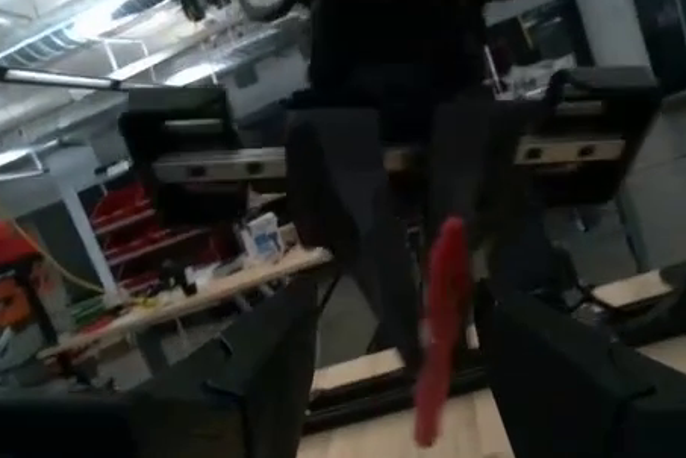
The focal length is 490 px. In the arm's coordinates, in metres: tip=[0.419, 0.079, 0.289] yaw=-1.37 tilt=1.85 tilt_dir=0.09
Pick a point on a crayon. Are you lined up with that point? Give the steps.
Crayon: at (439, 299)
Going straight down, the gripper lands at: (424, 349)
Offset right in the image ≈ 0.007 m
Offset up in the image ≈ 0.001 m
Image right, in the arm's axes = (cos(yaw), sin(yaw)) = (cos(-1.37), sin(-1.37)) = (0.199, -0.980)
Image up, in the arm's axes = (-sin(yaw), cos(yaw)) = (0.980, 0.199)
Move = offset right × image right + offset up × image up = 0.007 × (0.199, -0.980) + 0.001 × (0.980, 0.199) = (0.002, -0.007) m
Goal = tip + move = (0.419, 0.079) + (0.002, -0.007) = (0.421, 0.072) m
Distance to move = √(0.002² + (-0.007)²) = 0.007 m
Lined up (within 0.02 m)? 0.007 < 0.02, so yes
